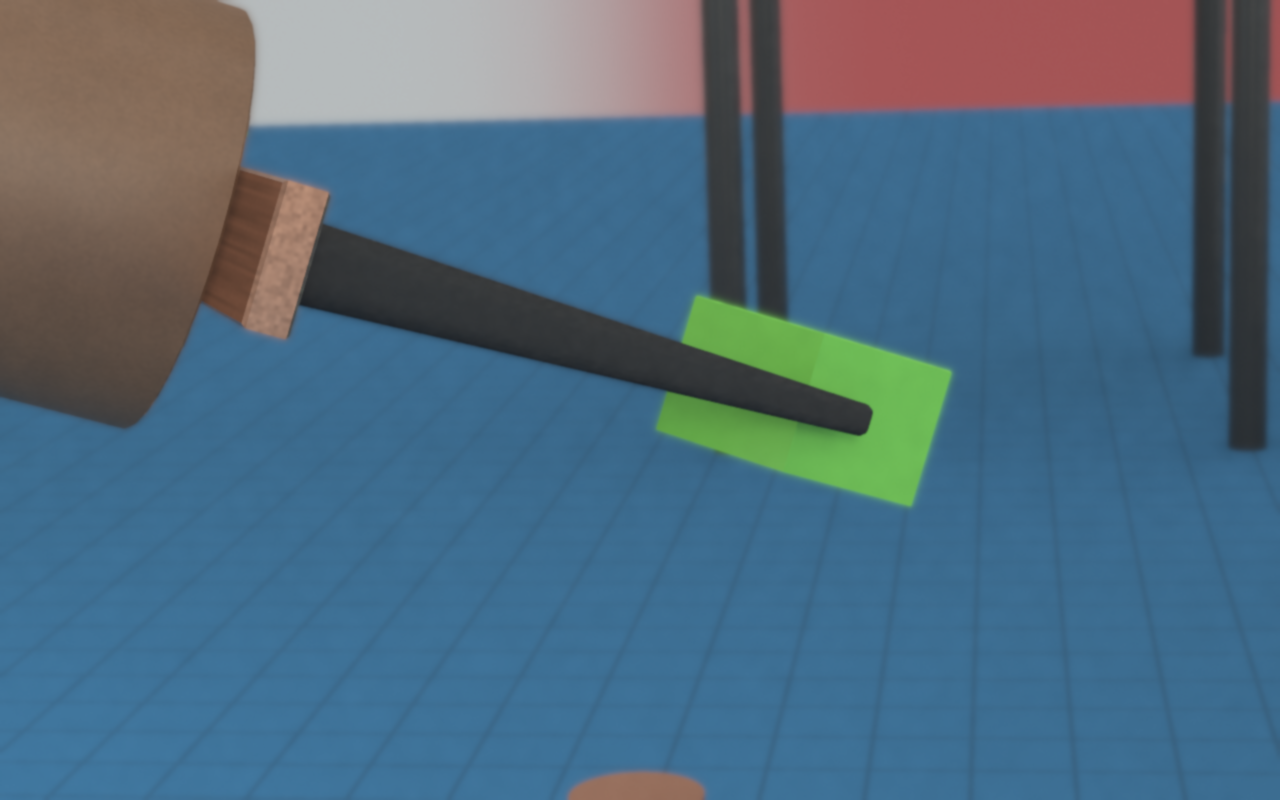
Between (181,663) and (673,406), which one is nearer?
(673,406)

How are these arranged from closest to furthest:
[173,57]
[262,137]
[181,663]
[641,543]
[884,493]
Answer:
[173,57] < [884,493] < [181,663] < [641,543] < [262,137]

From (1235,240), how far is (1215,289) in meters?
0.39

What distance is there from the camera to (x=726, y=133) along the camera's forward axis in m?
1.96

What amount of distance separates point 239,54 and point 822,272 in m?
2.56

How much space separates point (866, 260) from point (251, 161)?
1603 mm

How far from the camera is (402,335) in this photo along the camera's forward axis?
2.59 meters

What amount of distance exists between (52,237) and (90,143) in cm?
1.2

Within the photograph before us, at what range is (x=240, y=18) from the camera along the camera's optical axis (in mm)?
349

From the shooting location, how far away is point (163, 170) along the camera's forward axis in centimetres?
33.0

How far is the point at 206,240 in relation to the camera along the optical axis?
333 mm

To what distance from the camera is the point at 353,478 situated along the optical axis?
1.97 meters

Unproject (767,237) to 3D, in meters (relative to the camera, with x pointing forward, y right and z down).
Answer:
(2.351, 0.112, -0.143)

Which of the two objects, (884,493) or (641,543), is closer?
(884,493)

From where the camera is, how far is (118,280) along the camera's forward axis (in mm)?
331

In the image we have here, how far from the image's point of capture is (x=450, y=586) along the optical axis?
1.66m

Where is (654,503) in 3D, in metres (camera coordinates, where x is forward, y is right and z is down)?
(1.857, 0.010, 0.072)

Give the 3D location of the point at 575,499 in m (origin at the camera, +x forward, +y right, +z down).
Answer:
(1.878, -0.045, 0.070)

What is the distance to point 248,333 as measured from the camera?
263.0 cm

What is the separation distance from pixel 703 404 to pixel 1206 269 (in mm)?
1987

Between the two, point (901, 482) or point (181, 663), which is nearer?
point (901, 482)

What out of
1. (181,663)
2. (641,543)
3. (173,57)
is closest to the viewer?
(173,57)
